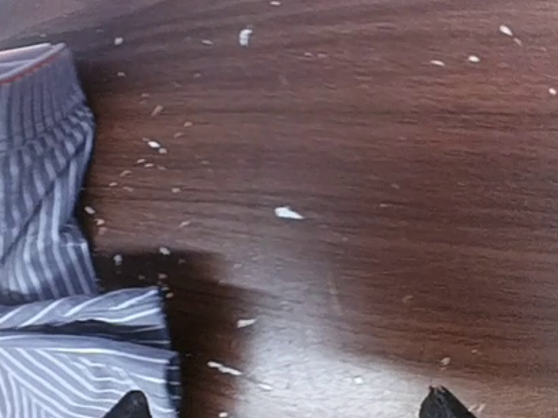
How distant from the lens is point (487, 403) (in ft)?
0.456

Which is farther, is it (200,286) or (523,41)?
(200,286)

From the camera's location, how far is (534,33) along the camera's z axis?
0.435 ft

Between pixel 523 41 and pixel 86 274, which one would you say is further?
pixel 86 274

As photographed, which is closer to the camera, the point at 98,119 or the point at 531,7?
the point at 531,7

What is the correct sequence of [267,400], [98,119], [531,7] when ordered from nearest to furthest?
[531,7], [267,400], [98,119]

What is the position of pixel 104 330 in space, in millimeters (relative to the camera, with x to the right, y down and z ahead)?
(-62, 44, 153)

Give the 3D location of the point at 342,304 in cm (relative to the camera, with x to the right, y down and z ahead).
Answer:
(2.2, 3.3, 15.6)

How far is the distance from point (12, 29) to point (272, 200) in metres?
0.178

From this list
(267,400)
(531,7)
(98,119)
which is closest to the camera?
(531,7)

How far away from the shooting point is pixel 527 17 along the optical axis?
13.3 cm

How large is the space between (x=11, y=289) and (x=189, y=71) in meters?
0.115

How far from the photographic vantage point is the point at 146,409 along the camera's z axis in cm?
9.4

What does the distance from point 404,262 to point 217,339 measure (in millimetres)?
76

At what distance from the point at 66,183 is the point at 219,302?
79mm

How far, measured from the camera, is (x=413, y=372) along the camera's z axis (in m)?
0.148

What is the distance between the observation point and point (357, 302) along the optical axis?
0.154 metres

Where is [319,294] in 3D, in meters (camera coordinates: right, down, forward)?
(0.014, 0.030, 0.158)

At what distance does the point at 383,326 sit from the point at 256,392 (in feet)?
0.179

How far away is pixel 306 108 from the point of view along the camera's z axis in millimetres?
159

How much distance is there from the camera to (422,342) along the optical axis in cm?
14.7

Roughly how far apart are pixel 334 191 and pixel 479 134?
0.053 meters

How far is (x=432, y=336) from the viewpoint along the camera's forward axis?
0.146 m
